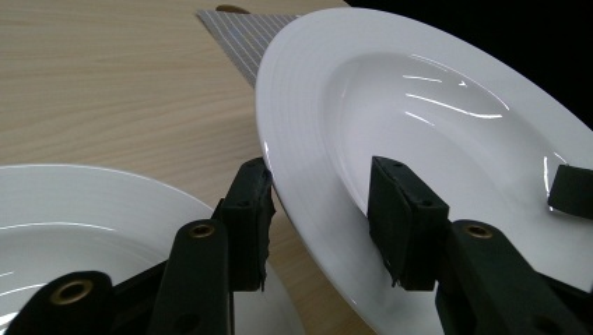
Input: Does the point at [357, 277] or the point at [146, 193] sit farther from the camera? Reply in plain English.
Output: I think the point at [146, 193].
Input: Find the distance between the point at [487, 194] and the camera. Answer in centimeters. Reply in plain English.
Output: Somewhere near 17.9 centimeters.
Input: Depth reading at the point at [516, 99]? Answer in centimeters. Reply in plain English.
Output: 19.6 centimeters from the camera.
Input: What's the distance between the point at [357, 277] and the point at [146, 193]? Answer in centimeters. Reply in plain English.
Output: Just about 11.3 centimeters.
